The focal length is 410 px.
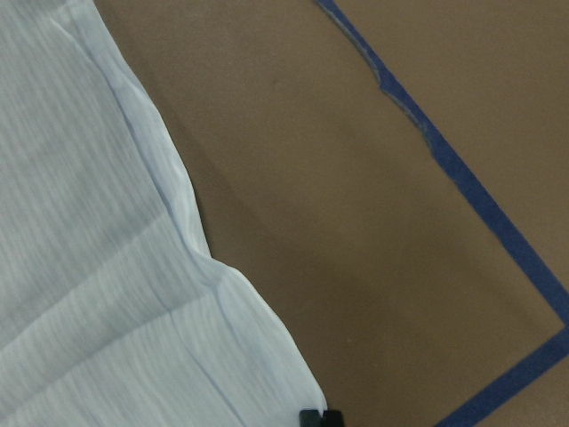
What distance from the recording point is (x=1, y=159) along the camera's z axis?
205mm

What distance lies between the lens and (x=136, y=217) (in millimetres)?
196

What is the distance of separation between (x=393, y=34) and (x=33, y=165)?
0.19 metres

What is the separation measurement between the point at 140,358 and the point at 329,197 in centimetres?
11.4

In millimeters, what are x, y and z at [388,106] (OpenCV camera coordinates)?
(50, -51, 198)

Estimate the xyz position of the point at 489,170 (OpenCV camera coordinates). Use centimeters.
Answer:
(9.5, -2.0, 19.2)

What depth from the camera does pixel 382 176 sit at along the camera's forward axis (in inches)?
7.66

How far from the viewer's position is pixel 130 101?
0.20m

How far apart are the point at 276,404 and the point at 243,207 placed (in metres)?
0.09

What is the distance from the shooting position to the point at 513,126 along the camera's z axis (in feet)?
0.64

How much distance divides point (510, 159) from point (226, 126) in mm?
136

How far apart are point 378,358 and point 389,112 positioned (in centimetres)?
11.5

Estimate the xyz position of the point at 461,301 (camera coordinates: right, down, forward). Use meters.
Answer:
(0.080, 0.040, 0.187)

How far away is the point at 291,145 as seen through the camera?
19.9cm

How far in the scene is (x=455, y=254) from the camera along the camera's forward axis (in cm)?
18.9

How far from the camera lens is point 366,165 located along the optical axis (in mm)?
196

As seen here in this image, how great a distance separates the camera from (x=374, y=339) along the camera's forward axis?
0.19 m

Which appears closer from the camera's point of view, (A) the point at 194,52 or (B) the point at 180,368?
(B) the point at 180,368

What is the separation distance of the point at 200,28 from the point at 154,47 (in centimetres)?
2.5

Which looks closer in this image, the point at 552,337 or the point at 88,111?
the point at 552,337
